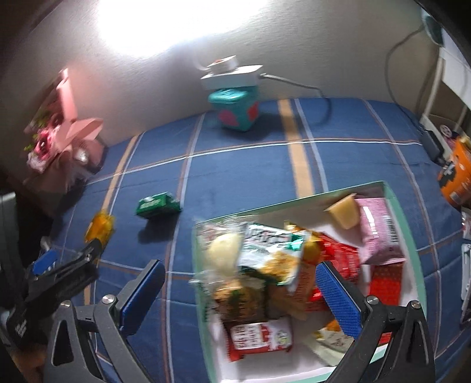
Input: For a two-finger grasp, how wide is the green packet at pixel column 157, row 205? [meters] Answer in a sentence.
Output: To fit around the green packet at pixel column 157, row 205, the fingers should spread 0.034 meters.
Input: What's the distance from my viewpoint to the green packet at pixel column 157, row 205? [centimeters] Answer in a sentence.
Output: In camera coordinates, the green packet at pixel column 157, row 205 has a depth of 26.1 centimeters.
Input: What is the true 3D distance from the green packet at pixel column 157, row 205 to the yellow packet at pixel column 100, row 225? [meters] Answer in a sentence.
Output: Measured in 3D, the distance from the green packet at pixel column 157, row 205 to the yellow packet at pixel column 100, row 225 is 0.166 meters.
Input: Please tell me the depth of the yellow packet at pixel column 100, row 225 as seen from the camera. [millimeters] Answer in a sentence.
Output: Measured from the camera, the yellow packet at pixel column 100, row 225 is 291 millimeters away.
